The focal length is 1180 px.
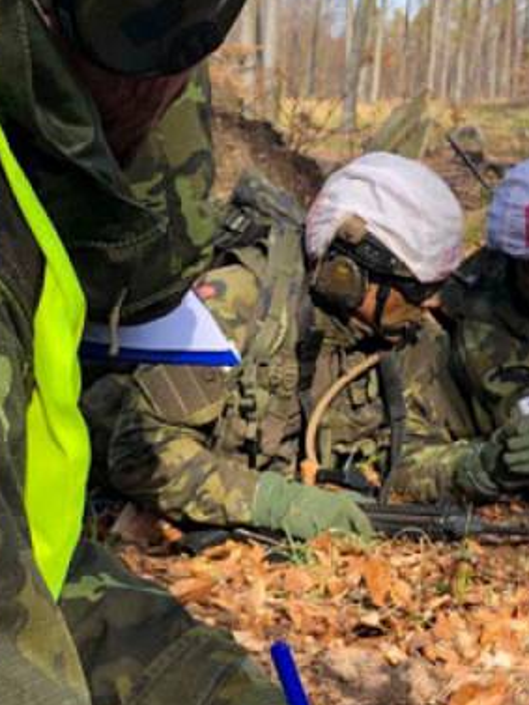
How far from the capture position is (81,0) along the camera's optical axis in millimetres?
1127

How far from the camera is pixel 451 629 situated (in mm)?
3198

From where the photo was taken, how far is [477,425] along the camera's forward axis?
19.2ft

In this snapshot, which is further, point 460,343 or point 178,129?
point 460,343

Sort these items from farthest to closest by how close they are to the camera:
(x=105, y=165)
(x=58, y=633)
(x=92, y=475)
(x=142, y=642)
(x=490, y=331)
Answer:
(x=490, y=331) > (x=92, y=475) > (x=142, y=642) > (x=105, y=165) > (x=58, y=633)

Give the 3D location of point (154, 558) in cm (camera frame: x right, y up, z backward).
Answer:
(-42, -79, -453)

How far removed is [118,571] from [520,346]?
4328 millimetres

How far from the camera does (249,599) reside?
3.61m

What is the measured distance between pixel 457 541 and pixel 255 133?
24.8 ft

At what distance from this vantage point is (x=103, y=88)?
129 cm

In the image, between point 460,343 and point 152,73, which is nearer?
point 152,73

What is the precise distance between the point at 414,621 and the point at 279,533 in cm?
130

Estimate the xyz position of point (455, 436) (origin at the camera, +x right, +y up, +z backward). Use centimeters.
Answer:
(95, -42, -587)

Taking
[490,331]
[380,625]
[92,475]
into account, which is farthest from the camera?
[490,331]

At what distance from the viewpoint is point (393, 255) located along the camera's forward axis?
5064 mm

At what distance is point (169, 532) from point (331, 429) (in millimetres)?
1018

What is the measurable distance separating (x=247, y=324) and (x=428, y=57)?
1524 inches

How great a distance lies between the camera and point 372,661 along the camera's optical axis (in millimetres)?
2950

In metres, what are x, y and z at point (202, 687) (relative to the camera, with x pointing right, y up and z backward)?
(-0.08, -0.43, -1.51)

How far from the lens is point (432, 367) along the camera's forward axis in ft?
19.1

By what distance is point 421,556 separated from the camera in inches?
164

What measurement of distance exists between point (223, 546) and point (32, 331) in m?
3.61

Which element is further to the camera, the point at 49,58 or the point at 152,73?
the point at 152,73
